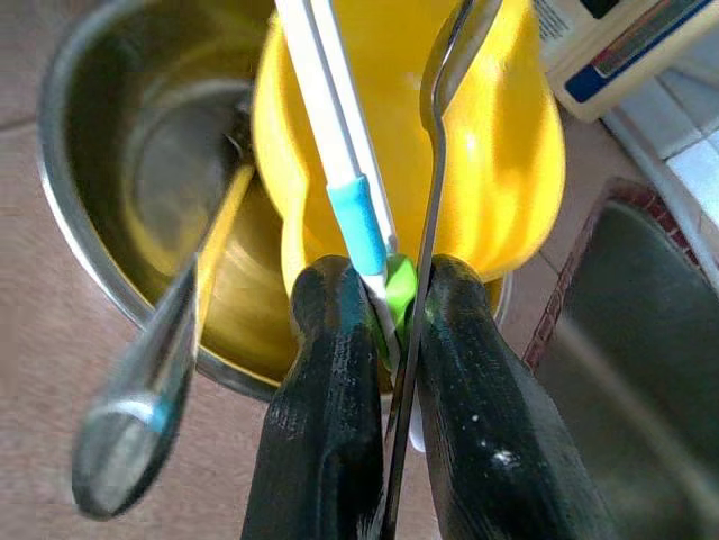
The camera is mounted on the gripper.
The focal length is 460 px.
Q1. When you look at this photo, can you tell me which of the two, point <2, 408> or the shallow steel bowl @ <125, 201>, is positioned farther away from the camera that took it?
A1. Farther: the shallow steel bowl @ <125, 201>

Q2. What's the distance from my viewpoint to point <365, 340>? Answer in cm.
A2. 7 cm from the camera.

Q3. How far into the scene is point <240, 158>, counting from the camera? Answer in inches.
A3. Somewhere near 7 in.

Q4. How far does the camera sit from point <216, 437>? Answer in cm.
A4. Somewhere near 13 cm.

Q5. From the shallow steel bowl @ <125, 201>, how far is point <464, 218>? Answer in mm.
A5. It's about 125 mm.

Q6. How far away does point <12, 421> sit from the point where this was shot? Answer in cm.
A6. 11 cm, roughly.

